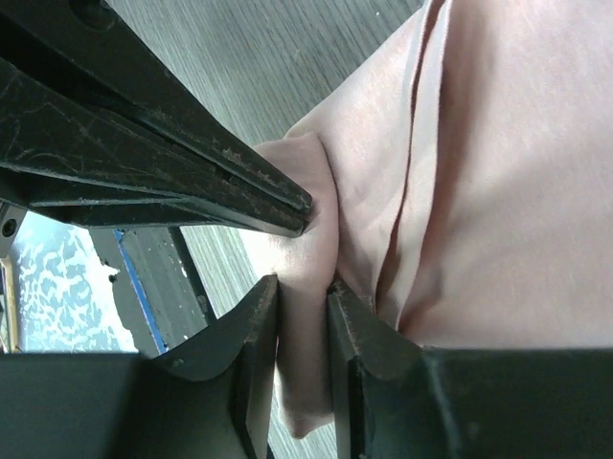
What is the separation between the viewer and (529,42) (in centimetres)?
10.3

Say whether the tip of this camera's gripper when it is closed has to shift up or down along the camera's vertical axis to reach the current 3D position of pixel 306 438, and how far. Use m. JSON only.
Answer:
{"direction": "down", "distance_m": 0.077}

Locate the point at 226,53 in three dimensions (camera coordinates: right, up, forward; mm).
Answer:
(-35, 78, 183)

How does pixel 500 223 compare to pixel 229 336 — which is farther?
pixel 500 223

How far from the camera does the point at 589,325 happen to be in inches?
4.10

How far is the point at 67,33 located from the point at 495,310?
0.405ft

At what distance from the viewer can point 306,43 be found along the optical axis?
0.153 m

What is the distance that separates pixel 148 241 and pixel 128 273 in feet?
0.124

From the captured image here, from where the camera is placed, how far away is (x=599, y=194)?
0.325 feet

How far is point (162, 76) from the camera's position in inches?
3.86

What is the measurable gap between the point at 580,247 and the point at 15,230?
0.164 metres

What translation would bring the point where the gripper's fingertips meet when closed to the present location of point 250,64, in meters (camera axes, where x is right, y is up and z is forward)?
(-0.021, 0.089, 0.025)

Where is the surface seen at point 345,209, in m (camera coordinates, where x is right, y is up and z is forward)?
(0.013, 0.006, 0.137)

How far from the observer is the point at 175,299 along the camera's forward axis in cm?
25.0

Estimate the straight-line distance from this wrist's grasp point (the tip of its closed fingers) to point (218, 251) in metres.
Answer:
0.076

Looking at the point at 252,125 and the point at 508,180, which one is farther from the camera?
the point at 252,125

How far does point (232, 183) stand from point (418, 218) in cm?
5.2

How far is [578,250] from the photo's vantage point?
0.103 metres

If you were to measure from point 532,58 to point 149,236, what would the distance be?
0.224 m

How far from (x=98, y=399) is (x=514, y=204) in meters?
0.106

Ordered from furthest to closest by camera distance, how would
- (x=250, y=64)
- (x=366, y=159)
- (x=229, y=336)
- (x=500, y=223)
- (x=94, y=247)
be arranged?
(x=94, y=247) → (x=250, y=64) → (x=366, y=159) → (x=500, y=223) → (x=229, y=336)

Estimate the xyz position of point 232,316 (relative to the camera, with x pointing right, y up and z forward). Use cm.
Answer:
(-1.8, -2.2, 10.2)

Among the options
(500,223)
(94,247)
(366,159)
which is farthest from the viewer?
(94,247)

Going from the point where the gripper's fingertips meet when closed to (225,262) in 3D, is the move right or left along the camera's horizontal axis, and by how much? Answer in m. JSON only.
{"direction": "left", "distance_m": 0.039}

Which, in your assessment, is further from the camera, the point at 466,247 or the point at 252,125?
the point at 252,125

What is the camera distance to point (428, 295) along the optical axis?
0.124 m

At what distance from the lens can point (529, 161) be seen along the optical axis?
105 millimetres
